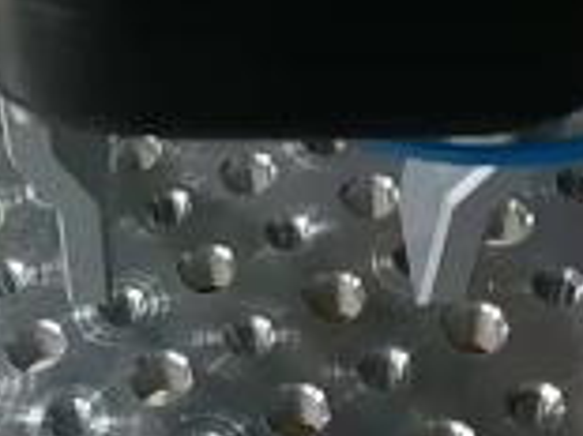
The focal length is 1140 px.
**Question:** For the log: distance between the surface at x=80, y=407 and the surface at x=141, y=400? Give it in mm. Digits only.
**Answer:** 9

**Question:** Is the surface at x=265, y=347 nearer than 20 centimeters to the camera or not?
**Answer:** Yep

